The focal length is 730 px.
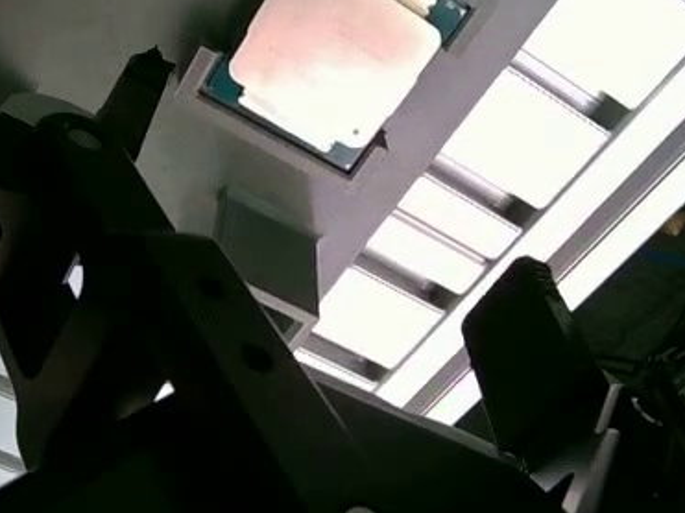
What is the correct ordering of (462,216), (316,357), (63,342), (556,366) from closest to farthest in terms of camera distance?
(63,342)
(556,366)
(462,216)
(316,357)

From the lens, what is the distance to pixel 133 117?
0.126 metres

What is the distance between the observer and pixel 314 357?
10.46 inches

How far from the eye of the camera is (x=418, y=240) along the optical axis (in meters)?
0.241

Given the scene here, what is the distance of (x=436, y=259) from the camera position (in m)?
0.245

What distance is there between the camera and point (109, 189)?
10.1 centimetres

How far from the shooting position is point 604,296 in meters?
1.330

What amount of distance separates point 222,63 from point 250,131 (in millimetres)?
20

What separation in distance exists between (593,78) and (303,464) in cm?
17.6

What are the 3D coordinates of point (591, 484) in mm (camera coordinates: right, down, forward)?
(30, 28, 93)

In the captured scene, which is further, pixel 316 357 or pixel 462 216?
pixel 316 357

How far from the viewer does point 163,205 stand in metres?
0.220

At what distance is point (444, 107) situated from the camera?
0.207 metres

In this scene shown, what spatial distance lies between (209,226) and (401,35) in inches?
3.30

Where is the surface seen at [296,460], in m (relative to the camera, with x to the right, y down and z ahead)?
(-0.005, 0.020, 0.071)

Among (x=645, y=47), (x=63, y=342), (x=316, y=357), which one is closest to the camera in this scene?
(x=63, y=342)

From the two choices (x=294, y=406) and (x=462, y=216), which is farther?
(x=462, y=216)

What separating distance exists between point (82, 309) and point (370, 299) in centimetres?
16.0

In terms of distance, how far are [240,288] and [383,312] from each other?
168 millimetres

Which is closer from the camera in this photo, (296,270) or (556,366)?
(556,366)

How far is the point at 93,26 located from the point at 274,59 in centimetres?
5.1

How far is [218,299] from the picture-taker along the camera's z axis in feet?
0.287

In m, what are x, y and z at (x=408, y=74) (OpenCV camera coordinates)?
(0.017, -0.046, 0.186)
